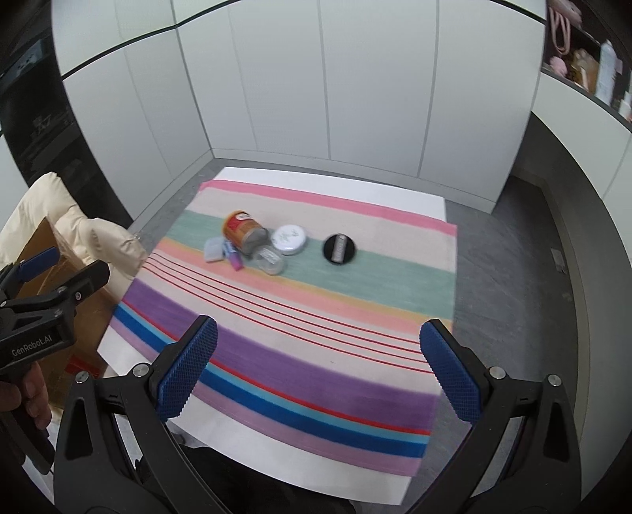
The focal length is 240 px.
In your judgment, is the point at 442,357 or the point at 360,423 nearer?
the point at 442,357

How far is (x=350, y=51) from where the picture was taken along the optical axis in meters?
0.744

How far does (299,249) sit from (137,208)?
1263 millimetres

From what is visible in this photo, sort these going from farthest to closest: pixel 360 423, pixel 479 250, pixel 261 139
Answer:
pixel 261 139 > pixel 479 250 > pixel 360 423

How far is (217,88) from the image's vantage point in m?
1.101

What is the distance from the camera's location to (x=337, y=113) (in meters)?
1.012

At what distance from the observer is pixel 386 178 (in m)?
1.187

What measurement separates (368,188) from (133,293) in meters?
0.518

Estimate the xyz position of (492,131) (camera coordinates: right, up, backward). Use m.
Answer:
(0.738, 0.494, -0.736)

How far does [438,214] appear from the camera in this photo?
1.411ft

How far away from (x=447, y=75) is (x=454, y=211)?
2.161 feet

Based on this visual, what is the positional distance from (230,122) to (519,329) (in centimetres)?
181.4

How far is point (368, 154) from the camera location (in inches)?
44.14

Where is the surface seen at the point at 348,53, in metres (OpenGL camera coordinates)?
(0.127, 0.807, -0.756)

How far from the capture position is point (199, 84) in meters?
1.102

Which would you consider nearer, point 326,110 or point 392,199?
point 392,199

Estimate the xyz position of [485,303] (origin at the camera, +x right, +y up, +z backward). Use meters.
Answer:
(0.648, -0.210, -0.759)

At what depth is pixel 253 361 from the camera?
0.951ft

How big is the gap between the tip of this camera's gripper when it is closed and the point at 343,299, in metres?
0.217

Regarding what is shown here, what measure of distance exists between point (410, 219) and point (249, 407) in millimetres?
401

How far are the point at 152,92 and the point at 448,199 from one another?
1.719m

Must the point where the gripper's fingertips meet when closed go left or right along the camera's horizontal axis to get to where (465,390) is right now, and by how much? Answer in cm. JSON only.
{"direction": "right", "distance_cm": 5.0}

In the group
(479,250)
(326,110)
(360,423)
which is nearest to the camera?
(360,423)

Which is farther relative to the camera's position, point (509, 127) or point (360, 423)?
point (509, 127)

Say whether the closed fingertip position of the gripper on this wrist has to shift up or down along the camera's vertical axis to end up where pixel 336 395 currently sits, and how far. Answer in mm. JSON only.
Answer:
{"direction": "down", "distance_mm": 141}

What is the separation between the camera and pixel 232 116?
1.236 meters

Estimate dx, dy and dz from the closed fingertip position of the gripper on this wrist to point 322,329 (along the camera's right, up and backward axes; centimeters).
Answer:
(0.6, -7.1, -18.5)
